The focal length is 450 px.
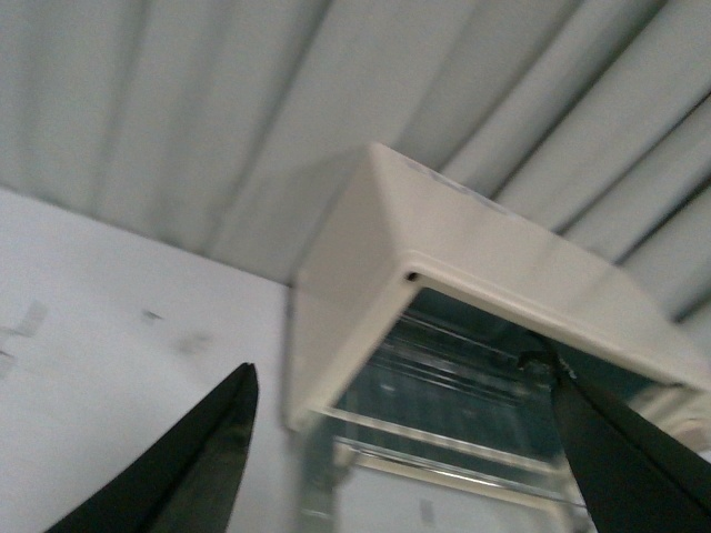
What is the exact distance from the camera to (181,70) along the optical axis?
0.371m

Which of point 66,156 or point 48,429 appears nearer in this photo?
point 48,429

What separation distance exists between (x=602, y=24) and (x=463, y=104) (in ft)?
0.419

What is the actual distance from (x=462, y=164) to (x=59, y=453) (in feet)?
1.342

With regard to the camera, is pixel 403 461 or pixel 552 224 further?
pixel 552 224

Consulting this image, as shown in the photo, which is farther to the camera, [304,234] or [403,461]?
[304,234]

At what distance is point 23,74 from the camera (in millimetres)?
371

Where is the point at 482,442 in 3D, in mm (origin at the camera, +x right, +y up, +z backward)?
(123, -163, -424)

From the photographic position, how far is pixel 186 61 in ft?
1.205

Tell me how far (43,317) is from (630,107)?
541mm

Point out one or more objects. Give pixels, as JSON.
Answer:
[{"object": "oven", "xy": [367, 255]}]

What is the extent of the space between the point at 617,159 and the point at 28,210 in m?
0.579

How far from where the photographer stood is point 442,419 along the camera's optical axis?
0.418 metres

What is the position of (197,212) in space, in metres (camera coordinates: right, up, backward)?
(-0.163, 0.062, -0.458)

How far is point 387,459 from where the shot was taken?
13.56 inches

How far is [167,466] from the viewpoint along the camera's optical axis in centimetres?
6.8

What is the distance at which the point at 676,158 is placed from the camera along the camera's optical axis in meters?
0.438

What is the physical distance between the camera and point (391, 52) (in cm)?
37.0
